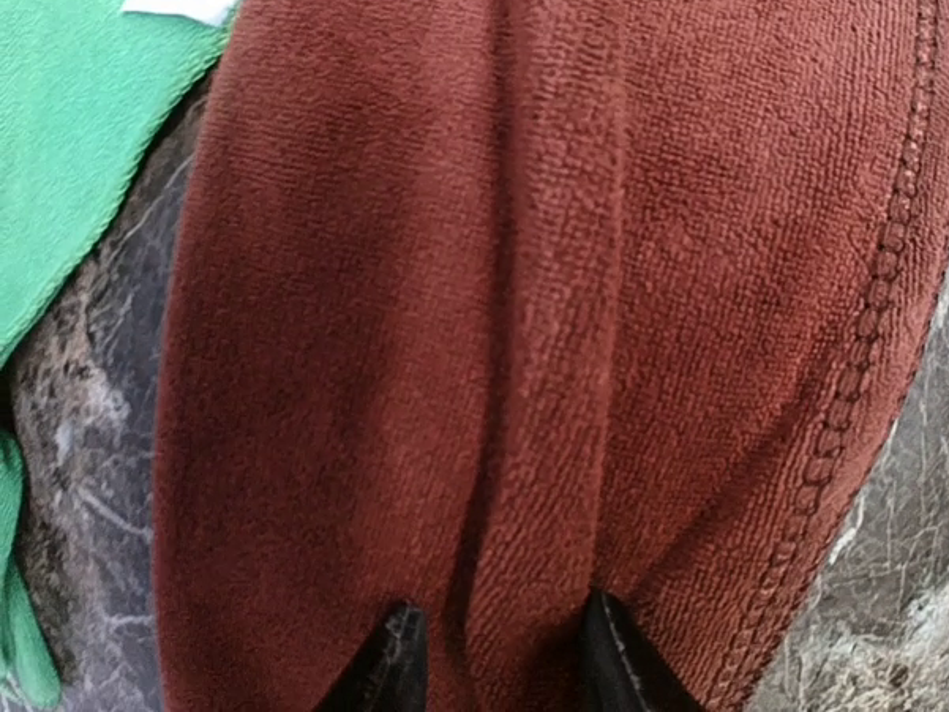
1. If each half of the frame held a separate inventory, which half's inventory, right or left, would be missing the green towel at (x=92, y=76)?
right
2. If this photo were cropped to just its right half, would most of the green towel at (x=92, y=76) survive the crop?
no
